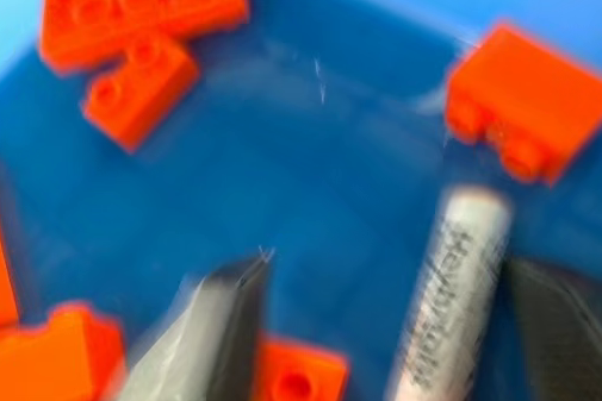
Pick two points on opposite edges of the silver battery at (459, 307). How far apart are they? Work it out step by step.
Real size ≈ 1.6 cm
Edge pixels: (414, 296), (489, 315)
Size in the image = √((489 − 414)² + (315 − 296)²) = 77 px
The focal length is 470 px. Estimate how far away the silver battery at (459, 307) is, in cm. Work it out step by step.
Depth = focal length × real size ÷ size in the image = 470 × 1.6 ÷ 77 = 9.8 cm
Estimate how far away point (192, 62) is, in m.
0.131
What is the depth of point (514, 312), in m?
0.097
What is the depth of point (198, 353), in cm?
6.5
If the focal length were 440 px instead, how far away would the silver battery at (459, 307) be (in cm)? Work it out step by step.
Depth = focal length × real size ÷ size in the image = 440 × 1.6 ÷ 77 = 9.1 cm
